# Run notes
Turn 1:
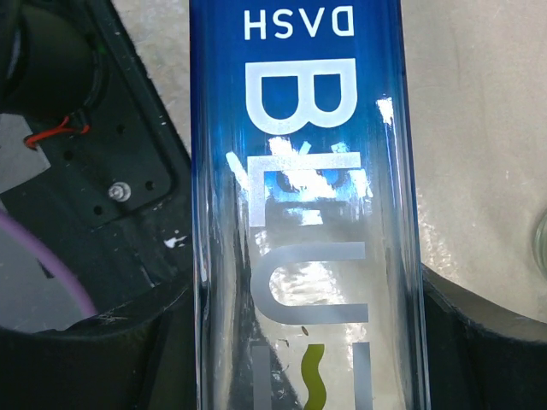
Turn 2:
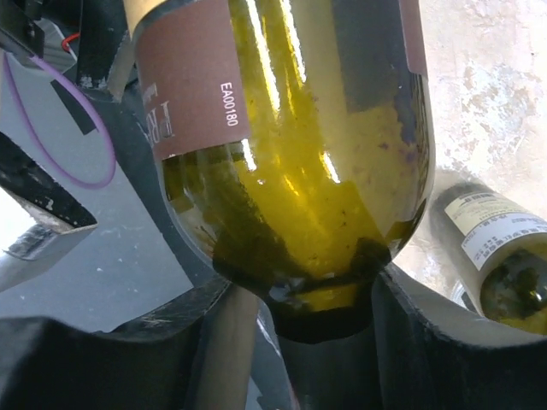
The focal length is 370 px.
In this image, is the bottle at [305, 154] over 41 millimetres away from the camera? Yes
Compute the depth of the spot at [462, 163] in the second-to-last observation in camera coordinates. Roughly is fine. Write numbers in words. Two hundred thirty-four millimetres
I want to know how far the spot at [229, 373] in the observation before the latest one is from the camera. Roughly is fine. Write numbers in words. Ninety-four millimetres
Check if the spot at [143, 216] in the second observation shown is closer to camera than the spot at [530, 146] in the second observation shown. No
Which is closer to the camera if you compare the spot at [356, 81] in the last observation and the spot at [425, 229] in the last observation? The spot at [356, 81] in the last observation
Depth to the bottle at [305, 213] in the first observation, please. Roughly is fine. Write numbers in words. Ninety-four millimetres
